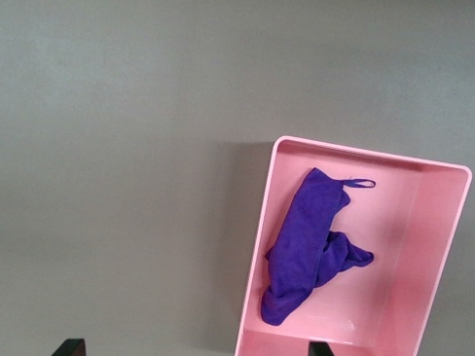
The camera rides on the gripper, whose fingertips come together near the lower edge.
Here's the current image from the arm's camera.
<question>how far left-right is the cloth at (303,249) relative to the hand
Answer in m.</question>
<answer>Best guess: 0.123 metres right.</answer>
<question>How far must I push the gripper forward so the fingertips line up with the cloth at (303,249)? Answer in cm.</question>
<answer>36.6 centimetres ahead.</answer>
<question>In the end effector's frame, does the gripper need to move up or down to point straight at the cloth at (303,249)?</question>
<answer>It's down in the gripper's frame.</answer>
